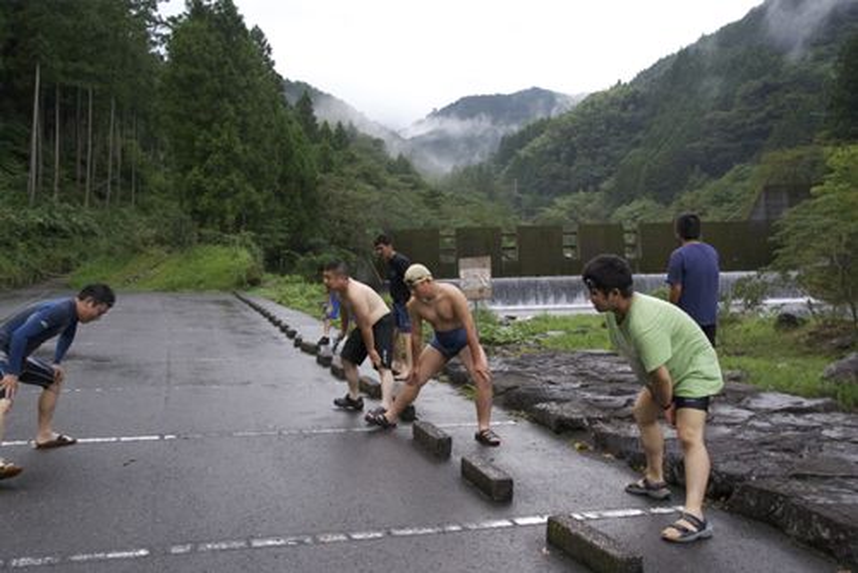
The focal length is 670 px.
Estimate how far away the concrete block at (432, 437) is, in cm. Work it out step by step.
Edges: (412, 424), (451, 451)
Physical span ~ 36.8 cm
Span in the image = sqrt((451 - 412)**2 + (451 - 424)**2) = 47 px
Depth = focal length * physical span / span in the image = 670 * 36.8 / 47 = 524.6 cm
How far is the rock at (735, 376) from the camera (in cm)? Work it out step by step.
Edges: (722, 375), (748, 375)
Physical span ~ 31.1 cm
Span in the image = 748 - 722 = 26 px
Depth = focal length * physical span / span in the image = 670 * 31.1 / 26 = 801.4 cm
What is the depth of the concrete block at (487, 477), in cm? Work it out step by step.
Edges: (460, 460), (513, 495)
Physical span ~ 40.6 cm
Span in the image = sqrt((513 - 460)**2 + (495 - 460)**2) = 64 px
Depth = focal length * physical span / span in the image = 670 * 40.6 / 64 = 425.0 cm
